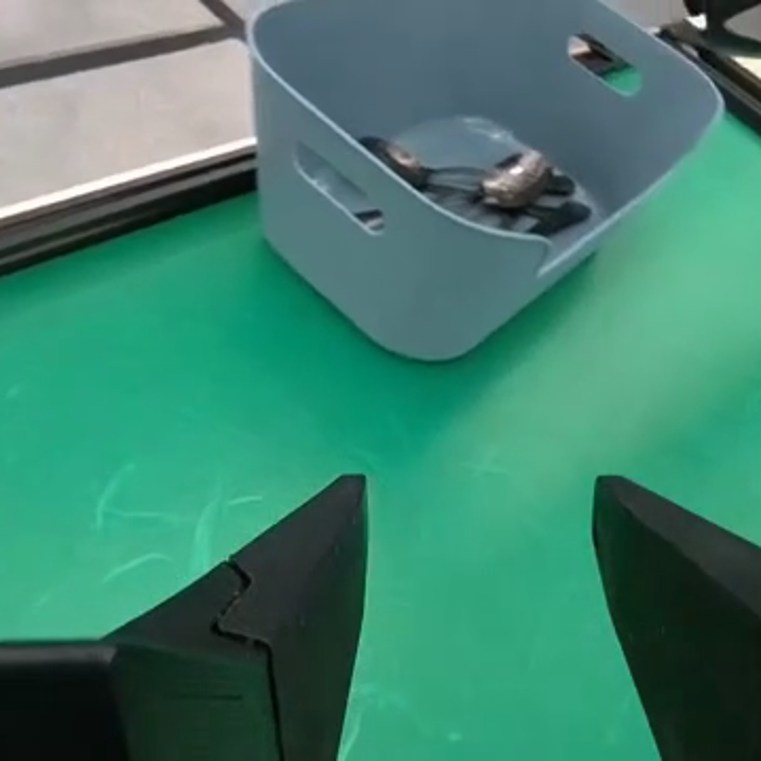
**Question:** How distant is the grey-blue bin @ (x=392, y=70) from the gripper fingertips? Tell me briefly.
**Answer:** Something like 39.1 centimeters.

